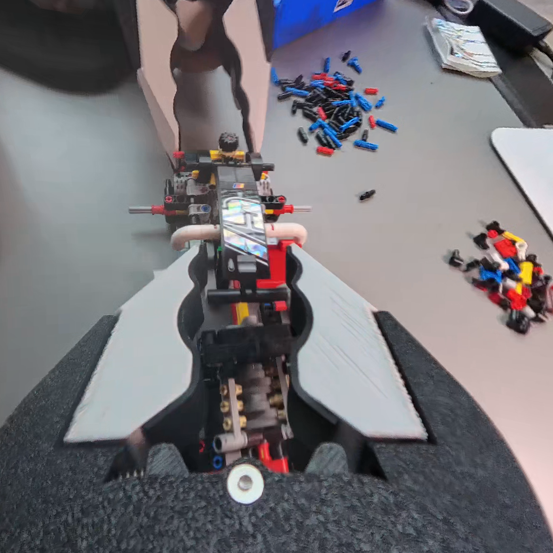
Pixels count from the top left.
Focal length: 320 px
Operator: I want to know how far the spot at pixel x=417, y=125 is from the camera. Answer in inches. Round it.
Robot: roughly 14 inches
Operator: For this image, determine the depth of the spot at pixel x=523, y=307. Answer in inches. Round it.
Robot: roughly 11 inches
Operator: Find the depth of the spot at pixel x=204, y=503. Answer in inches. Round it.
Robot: roughly 2 inches
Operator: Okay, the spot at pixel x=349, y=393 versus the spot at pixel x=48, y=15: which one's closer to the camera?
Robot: the spot at pixel x=349, y=393
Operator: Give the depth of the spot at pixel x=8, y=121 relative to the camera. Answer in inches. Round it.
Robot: roughly 9 inches
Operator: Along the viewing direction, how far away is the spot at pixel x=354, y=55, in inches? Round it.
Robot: roughly 16 inches
